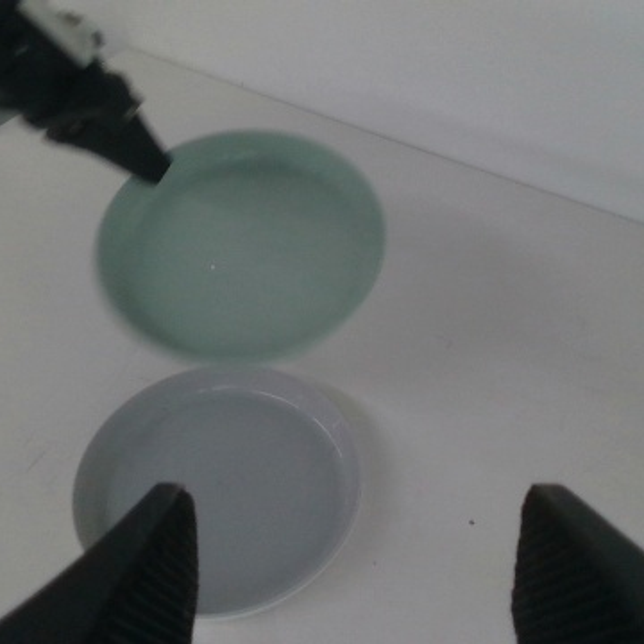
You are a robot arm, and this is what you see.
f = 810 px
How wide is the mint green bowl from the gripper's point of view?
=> 0.181 m
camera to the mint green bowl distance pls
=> 0.536 m
